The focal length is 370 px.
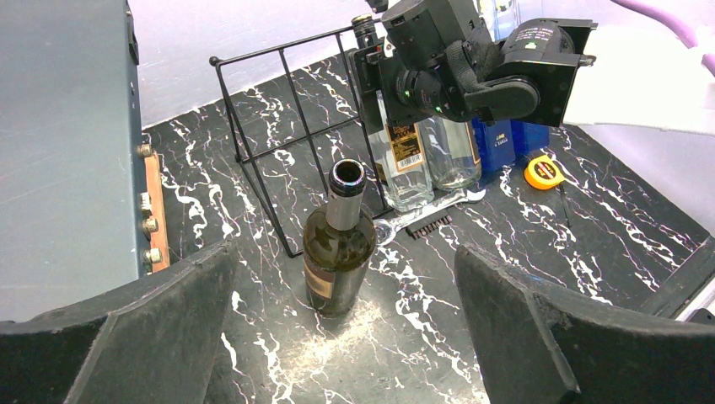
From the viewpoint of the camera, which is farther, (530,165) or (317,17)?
(317,17)

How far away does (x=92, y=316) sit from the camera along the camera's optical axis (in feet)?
0.233

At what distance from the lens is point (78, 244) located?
0.211 meters

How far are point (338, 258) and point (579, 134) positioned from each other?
2.040ft

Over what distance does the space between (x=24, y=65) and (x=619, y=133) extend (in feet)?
2.854

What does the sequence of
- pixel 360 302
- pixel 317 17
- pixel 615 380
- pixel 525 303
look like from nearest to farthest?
pixel 615 380 < pixel 525 303 < pixel 360 302 < pixel 317 17

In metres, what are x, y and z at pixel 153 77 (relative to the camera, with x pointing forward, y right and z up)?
(0.581, -0.318, 0.206)

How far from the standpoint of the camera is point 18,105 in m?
0.254

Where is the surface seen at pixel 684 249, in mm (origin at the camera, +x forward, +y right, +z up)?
(600, 556, -73)

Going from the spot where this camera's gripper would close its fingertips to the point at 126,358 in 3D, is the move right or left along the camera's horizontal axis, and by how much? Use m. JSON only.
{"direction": "left", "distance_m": 0.043}

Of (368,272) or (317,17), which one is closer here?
(368,272)

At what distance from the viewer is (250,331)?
480 mm

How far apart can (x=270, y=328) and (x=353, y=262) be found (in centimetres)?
20.6

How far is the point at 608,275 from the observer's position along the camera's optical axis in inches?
22.22

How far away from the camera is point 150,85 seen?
58.7 cm

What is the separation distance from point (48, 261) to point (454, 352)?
452 mm

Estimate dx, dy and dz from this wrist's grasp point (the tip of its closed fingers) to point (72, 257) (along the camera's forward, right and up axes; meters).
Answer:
(0.057, -0.157, -0.012)

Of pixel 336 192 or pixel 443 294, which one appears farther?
pixel 443 294

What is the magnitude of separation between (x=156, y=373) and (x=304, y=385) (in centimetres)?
41.2

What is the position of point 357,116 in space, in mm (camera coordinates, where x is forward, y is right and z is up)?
(672, 12, 164)

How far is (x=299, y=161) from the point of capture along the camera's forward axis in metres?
0.624

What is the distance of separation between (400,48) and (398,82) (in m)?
0.085

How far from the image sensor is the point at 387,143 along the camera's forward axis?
513 mm

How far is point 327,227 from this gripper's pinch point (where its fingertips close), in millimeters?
190

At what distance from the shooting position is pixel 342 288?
396mm

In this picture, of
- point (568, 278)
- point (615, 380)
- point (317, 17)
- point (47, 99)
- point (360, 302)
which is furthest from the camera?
point (317, 17)

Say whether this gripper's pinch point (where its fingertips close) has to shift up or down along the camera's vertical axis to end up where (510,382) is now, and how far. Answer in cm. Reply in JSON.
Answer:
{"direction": "down", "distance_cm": 3.2}
